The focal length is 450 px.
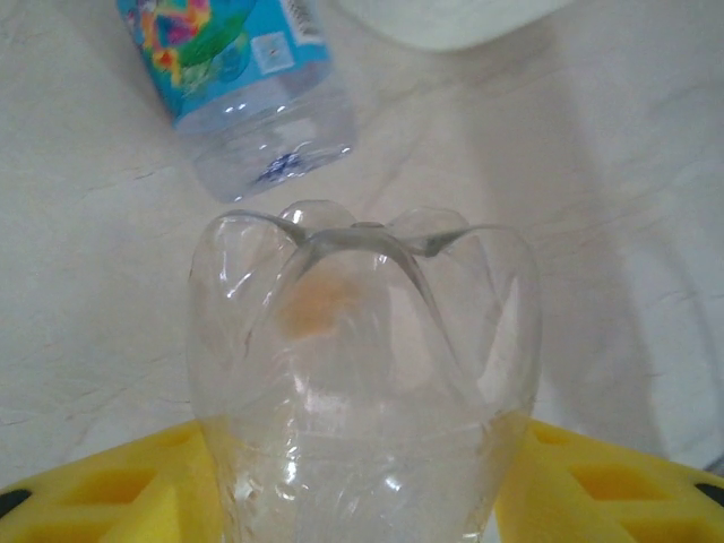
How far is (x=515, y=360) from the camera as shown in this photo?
1.010ft

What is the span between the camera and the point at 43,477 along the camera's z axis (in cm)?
6.6

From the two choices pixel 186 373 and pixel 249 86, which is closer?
pixel 249 86

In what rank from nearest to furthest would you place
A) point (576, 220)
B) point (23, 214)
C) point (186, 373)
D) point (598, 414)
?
point (23, 214) < point (186, 373) < point (576, 220) < point (598, 414)

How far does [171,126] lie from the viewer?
0.203 meters

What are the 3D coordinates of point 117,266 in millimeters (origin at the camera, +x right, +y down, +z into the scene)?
(-106, -3, 196)

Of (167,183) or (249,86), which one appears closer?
(249,86)

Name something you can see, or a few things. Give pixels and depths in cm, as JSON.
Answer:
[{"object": "blue-labelled bottle", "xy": [243, 79], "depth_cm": 15.2}]

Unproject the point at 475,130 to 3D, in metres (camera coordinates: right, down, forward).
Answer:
(0.076, -0.090, 0.282)

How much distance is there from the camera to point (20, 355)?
0.596 ft

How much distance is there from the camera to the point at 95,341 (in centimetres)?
19.3

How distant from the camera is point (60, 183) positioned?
185 mm

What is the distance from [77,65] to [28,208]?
64 millimetres

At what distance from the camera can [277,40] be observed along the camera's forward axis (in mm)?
154

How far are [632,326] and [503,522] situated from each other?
0.345 metres

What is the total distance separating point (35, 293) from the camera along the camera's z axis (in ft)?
0.600

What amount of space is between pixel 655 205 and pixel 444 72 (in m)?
0.234

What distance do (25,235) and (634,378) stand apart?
426 mm
